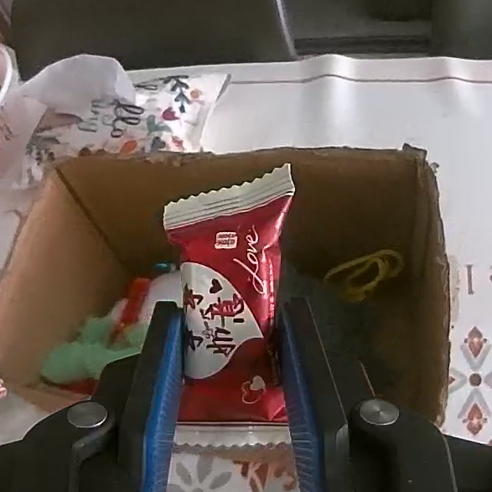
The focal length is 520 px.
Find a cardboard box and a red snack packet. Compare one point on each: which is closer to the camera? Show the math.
Cardboard box: pixel (92, 230), depth ≈ 37.2 cm
Red snack packet: pixel (227, 234), depth ≈ 11.5 cm
Compare the depths: 11.5 < 37.2
Closer: red snack packet
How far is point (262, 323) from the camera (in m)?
0.110
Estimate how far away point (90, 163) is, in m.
0.320
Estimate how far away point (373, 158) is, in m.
0.271
